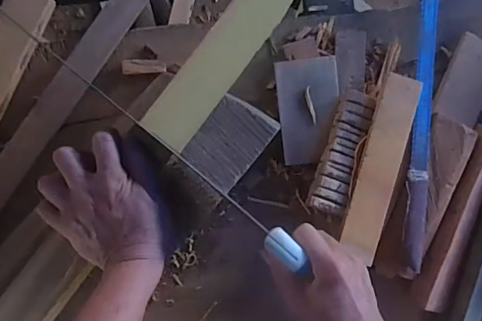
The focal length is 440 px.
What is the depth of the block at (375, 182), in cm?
46.9
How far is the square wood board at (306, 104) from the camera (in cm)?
48.9
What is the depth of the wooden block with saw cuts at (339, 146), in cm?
47.3
